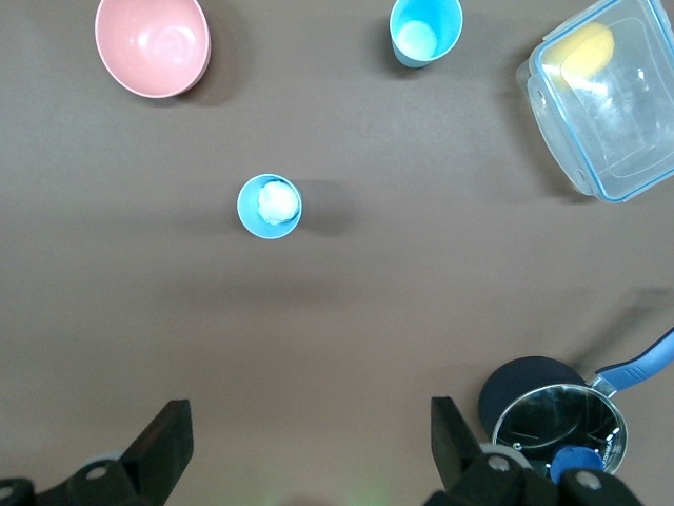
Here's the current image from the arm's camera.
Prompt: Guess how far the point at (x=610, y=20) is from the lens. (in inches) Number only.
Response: 16.9

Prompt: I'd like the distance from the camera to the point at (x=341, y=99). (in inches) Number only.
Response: 20.7

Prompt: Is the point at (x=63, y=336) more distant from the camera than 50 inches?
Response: nope

